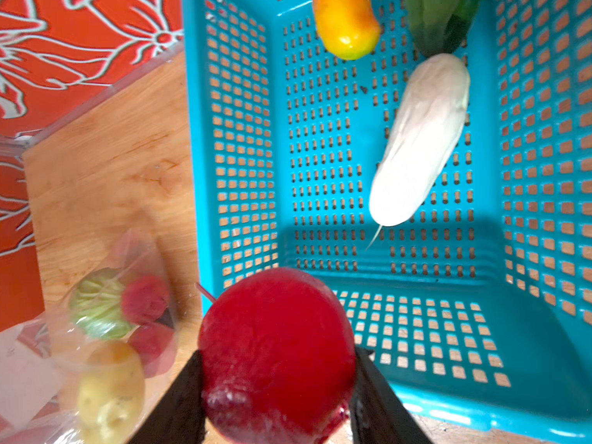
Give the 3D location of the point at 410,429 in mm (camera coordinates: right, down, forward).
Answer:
(26, 44, 64)

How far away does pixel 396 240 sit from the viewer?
0.850ft

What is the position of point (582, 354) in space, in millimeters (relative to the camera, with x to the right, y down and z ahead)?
(155, 67, 157)

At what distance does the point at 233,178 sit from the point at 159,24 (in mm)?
266

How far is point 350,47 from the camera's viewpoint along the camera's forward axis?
0.231m

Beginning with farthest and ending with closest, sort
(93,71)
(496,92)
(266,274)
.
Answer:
(93,71) → (496,92) → (266,274)

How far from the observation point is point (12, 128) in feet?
1.677

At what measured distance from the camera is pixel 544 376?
0.159 meters

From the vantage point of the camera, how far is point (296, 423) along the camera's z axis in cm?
7.6

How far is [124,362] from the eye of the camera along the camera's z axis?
0.872 feet

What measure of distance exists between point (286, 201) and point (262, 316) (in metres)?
0.222

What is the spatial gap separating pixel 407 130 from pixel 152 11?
13.63 inches

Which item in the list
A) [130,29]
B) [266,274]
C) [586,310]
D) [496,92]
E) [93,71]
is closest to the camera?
[266,274]

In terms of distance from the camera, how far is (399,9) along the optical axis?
240 mm

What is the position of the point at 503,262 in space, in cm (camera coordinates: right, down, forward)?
(16.5, 3.0, 22.3)

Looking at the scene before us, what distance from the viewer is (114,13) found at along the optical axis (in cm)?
30.6

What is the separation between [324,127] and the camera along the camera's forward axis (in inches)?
10.86

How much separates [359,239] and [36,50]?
495 millimetres

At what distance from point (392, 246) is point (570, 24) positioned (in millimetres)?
175

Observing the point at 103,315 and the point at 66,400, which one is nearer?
the point at 66,400

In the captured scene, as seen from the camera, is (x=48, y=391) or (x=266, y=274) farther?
(x=48, y=391)

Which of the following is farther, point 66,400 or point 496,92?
point 66,400

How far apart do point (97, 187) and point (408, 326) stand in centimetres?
52.0
